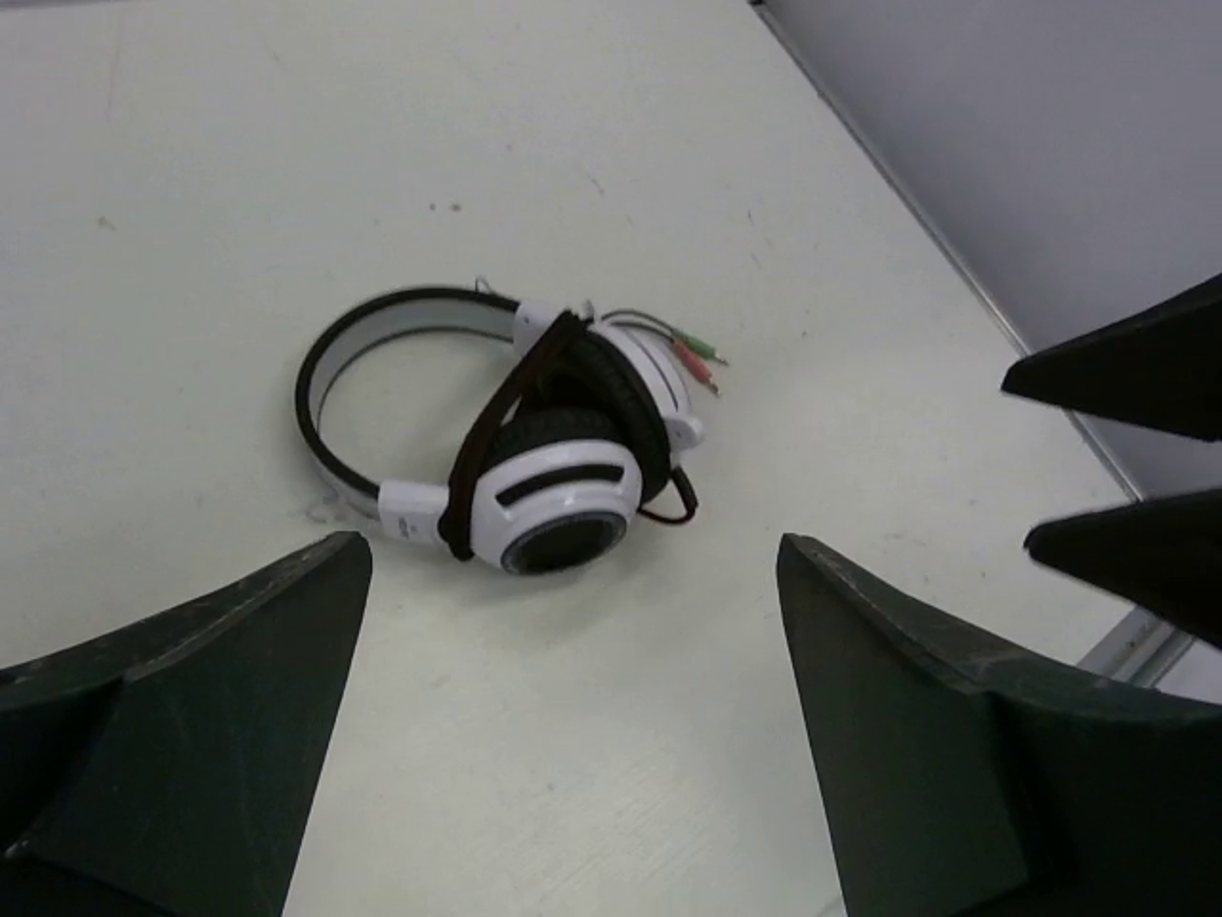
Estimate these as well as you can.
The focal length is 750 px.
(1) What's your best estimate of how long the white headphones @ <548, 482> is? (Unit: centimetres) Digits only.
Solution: 21.5
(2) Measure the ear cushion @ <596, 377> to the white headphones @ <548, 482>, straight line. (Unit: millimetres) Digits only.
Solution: 62
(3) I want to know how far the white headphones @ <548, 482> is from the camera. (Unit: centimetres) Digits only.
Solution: 34.7
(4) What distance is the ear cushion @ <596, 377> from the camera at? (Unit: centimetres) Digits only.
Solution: 37.5
